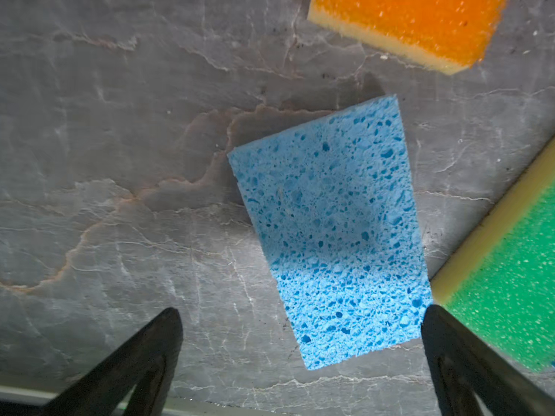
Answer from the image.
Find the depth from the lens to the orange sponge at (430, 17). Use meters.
Around 0.092 m

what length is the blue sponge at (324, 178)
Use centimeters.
Around 12.0 cm

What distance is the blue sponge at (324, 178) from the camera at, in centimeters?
Around 11.3 cm

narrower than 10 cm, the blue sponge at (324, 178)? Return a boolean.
True

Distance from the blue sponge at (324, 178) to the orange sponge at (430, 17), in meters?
Around 0.070 m

